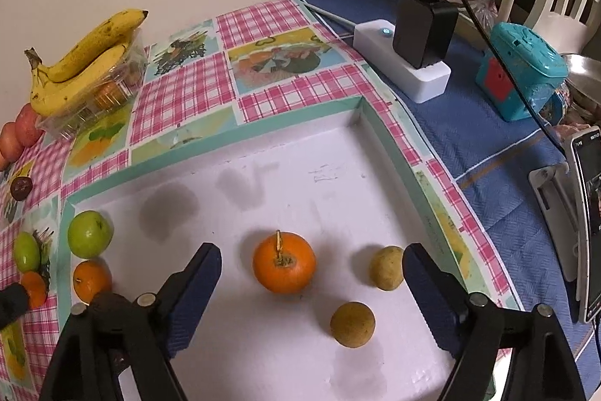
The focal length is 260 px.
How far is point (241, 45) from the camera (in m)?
0.298
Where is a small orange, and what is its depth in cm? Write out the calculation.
Pixel: (284, 261)
Endpoints: (262, 241), (306, 285)
Apparent span = sqrt((306 - 262)^2 + (285 - 241)^2) = 62 px
True span ≈ 3.4 cm
Depth = focal length * true span / apparent span = 260 * 3.4 / 62 = 14.3 cm
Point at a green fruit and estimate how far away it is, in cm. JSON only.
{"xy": [90, 232], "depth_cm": 14.4}
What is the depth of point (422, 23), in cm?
17.3
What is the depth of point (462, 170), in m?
0.184
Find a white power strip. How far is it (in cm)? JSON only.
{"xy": [373, 38], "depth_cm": 24.0}
